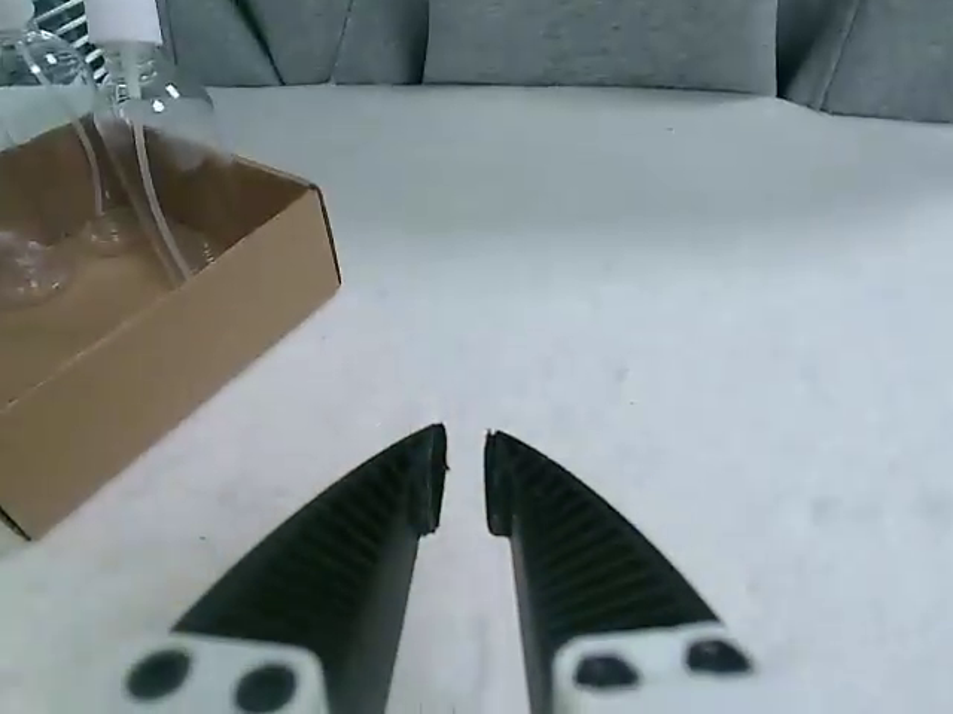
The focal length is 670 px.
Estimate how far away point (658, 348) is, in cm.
28.1
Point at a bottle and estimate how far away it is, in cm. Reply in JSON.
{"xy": [157, 122], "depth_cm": 26.3}
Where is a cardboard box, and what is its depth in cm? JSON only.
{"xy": [107, 363], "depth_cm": 22.1}
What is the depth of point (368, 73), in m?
0.44
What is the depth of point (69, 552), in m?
0.22
